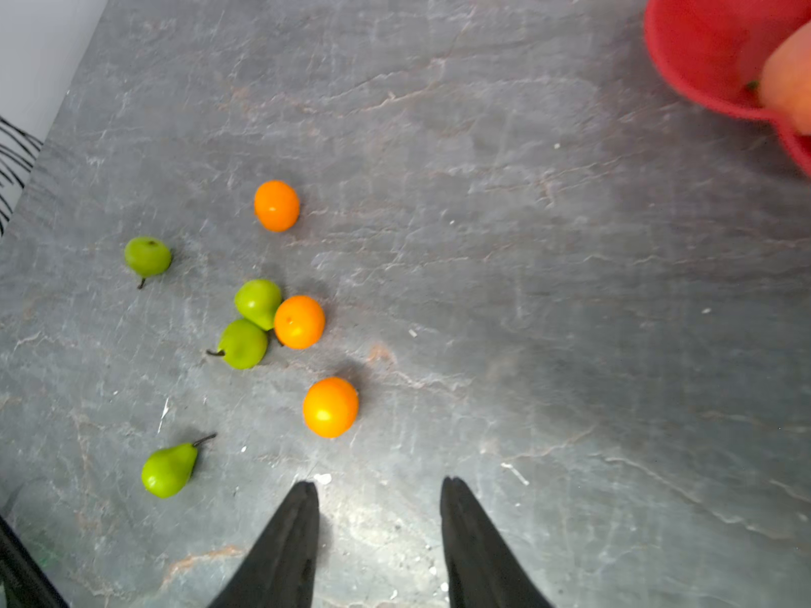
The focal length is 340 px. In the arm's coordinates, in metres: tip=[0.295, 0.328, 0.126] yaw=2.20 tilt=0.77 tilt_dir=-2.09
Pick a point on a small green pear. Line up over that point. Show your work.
Small green pear: at (166, 471)
Going straight down, the gripper lands at: (445, 436)
Offset right in the image ≈ -0.183 m
Offset up in the image ≈ -0.025 m
Image right, in the arm's axes = (cos(yaw), sin(yaw)) = (cos(2.20), sin(2.20)) = (-0.589, 0.808)
Image up, in the arm's axes = (-sin(yaw), cos(yaw)) = (-0.808, -0.589)
Move = offset right × image right + offset up × image up = -0.183 × (-0.589, 0.808) + (-0.025) × (-0.808, -0.589) = (0.128, -0.133) m
Target = tip + move = (0.295, 0.328) + (0.128, -0.133) = (0.423, 0.195) m
Length of the move = √(0.128² + (-0.133)²) = 0.185 m
Lined up already (within 0.02 m)? 0.185 ≥ 0.02, so no
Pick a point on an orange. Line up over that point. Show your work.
Orange: at (332, 395)
Going straight down, the gripper lands at: (445, 436)
Offset right in the image ≈ -0.061 m
Offset up in the image ≈ 0.022 m
Image right, in the arm's axes = (cos(yaw), sin(yaw)) = (cos(2.20), sin(2.20)) = (-0.589, 0.808)
Image up, in the arm's axes = (-sin(yaw), cos(yaw)) = (-0.808, -0.589)
Move = offset right × image right + offset up × image up = -0.061 × (-0.589, 0.808) + 0.022 × (-0.808, -0.589) = (0.018, -0.062) m
Target = tip + move = (0.295, 0.328) + (0.018, -0.062) = (0.313, 0.266) m
Length of the move = √(0.018² + (-0.062)²) = 0.065 m
Lined up already (within 0.02 m)? 0.065 ≥ 0.02, so no
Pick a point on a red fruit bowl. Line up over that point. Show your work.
Red fruit bowl: at (710, 41)
Going straight down, the gripper lands at: (445, 436)
Offset right in the image ≈ 0.146 m
Offset up in the image ≈ 0.187 m
Image right, in the arm's axes = (cos(yaw), sin(yaw)) = (cos(2.20), sin(2.20)) = (-0.589, 0.808)
Image up, in the arm's axes = (-sin(yaw), cos(yaw)) = (-0.808, -0.589)
Move = offset right × image right + offset up × image up = 0.146 × (-0.589, 0.808) + 0.187 × (-0.808, -0.589) = (-0.237, 0.008) m
Target = tip + move = (0.295, 0.328) + (-0.237, 0.008) = (0.058, 0.336) m
Length of the move = √((-0.237)² + 0.008²) = 0.237 m
Lined up already (within 0.02 m)? 0.237 ≥ 0.02, so no
